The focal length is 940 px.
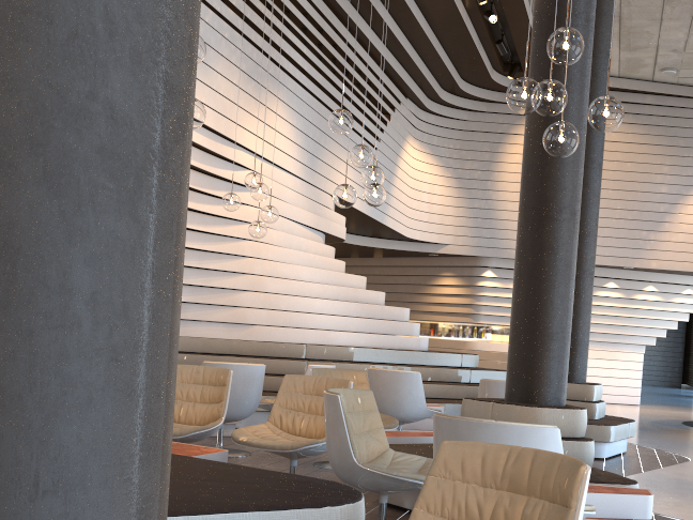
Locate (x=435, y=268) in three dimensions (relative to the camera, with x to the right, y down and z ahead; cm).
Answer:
(180, 17, 1895)

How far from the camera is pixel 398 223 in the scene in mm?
16510

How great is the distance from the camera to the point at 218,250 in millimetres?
9960

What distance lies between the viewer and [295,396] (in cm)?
620

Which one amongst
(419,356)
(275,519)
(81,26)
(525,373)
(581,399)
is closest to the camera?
(81,26)

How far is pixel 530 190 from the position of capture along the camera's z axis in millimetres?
5683

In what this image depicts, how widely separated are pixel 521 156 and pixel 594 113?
45.5ft

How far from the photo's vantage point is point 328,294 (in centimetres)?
1118

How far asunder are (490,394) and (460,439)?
428 cm

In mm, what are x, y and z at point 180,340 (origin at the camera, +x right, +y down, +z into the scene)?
(-1729, 850, 9932)

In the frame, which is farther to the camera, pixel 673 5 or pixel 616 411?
pixel 616 411

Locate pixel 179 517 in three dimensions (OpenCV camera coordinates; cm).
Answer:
(-44, 68, 246)

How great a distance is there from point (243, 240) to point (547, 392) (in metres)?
5.29

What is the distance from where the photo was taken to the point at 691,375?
32107 millimetres

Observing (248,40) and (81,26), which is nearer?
(81,26)

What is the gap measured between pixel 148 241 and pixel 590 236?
9702 mm

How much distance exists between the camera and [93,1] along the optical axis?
0.51 m

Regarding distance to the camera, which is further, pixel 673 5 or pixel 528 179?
pixel 673 5

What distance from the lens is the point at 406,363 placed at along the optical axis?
11.2 metres

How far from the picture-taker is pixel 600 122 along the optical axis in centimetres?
432

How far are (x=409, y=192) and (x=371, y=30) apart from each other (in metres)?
3.99

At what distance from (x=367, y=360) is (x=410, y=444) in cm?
476

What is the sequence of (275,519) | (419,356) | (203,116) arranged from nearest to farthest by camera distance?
(275,519), (203,116), (419,356)
